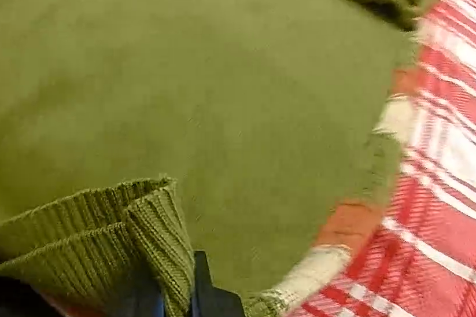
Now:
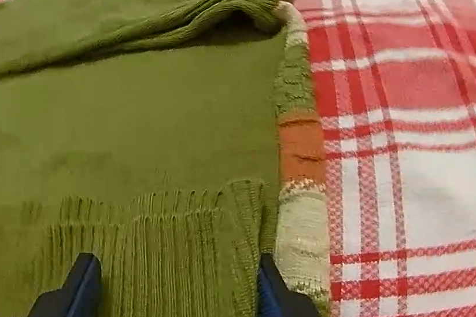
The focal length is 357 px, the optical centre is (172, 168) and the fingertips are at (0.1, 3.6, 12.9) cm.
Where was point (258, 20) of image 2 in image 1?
[402, 17]
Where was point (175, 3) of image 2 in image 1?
out of view
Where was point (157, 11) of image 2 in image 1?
out of view
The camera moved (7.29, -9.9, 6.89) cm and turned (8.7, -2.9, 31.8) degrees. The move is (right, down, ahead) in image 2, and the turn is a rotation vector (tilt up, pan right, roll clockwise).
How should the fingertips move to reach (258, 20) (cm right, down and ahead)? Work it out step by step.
Match in image 1: (402, 17)
Lens distortion: too large to triangulate
Depth ≈ 18.6 cm
Right of the camera ≈ 4.9 cm
Down from the camera ≈ -8.4 cm
Offset = (right, down, depth) - fingertips = (4.9, -8.4, 18.6) - (0.1, 3.6, 12.9) = (4.8, -12.0, 5.7) cm
Is that point where the fingertips would close? no
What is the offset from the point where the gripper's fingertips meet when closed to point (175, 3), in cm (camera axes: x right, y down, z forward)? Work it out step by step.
Match in image 1: out of view, so can't triangulate
Depth ≈ 22.8 cm
Right of the camera ≈ 0.2 cm
Down from the camera ≈ -11.5 cm
Offset = (right, down, depth) - fingertips = (0.2, -11.5, 22.8) - (0.1, 3.6, 12.9) = (0.1, -15.1, 9.9) cm
Is that point where the fingertips would close? no
